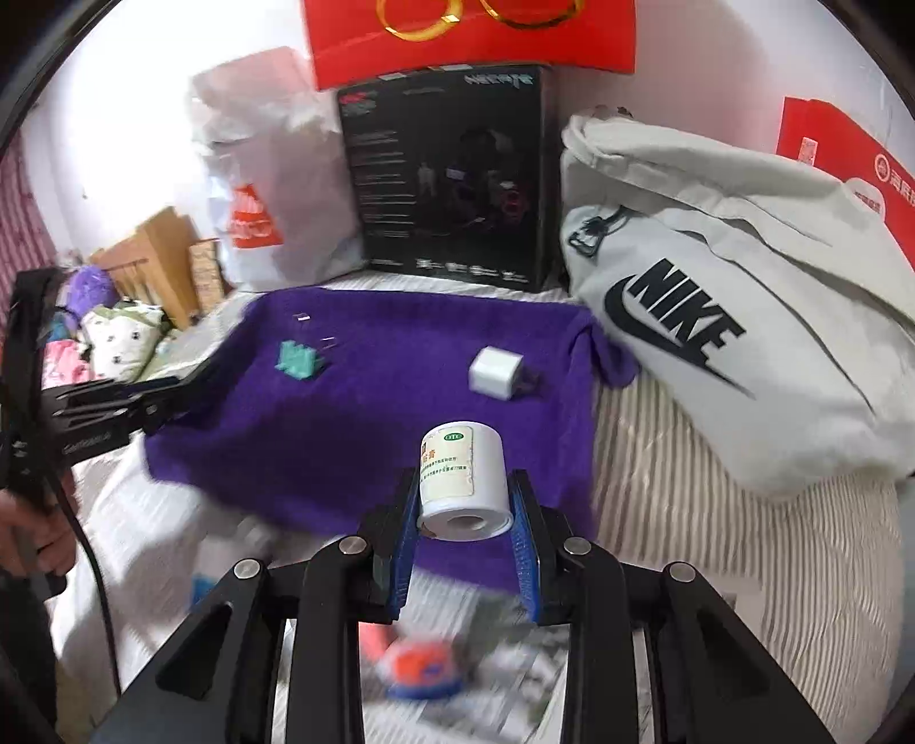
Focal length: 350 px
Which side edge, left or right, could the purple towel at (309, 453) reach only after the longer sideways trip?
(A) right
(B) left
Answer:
(A)
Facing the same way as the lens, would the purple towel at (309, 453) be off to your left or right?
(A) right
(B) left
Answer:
(B)
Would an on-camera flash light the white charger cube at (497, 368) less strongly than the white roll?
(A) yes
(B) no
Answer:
(A)
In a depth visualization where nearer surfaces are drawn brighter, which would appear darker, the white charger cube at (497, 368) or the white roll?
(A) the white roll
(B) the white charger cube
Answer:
(B)
